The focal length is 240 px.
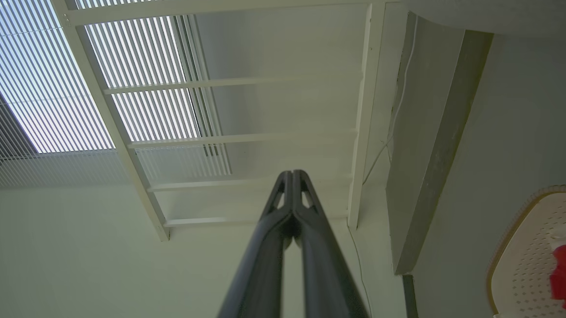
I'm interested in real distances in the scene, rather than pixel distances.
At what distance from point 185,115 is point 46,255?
945 mm

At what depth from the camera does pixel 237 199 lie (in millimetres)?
1080

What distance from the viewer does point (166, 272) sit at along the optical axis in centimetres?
101.1

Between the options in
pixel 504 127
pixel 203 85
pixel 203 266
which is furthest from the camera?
pixel 203 266

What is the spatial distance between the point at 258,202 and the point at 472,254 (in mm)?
773

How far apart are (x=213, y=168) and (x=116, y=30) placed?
59.4 cm

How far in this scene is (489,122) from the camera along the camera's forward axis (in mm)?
557

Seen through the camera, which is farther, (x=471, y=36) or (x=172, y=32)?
(x=172, y=32)

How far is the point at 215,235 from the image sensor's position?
104.7cm

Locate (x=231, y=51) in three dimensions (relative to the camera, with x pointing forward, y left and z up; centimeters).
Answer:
(88.2, 18.9, 40.0)

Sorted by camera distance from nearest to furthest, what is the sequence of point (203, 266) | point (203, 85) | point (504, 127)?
point (504, 127), point (203, 85), point (203, 266)

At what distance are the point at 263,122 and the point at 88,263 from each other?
992 millimetres

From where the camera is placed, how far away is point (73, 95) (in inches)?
38.03

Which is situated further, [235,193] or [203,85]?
[235,193]

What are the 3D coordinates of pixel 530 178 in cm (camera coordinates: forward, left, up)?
(45.9, -50.2, -4.0)

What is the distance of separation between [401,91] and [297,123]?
42.5 cm

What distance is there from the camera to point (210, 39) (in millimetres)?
855

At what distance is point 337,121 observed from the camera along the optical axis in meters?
1.040

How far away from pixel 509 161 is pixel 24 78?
165.0cm

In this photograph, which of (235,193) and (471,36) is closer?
(471,36)

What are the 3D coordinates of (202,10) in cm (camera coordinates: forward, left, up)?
(64.2, 22.0, 40.5)

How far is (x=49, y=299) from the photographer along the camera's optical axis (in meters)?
0.990

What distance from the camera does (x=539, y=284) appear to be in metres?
0.390
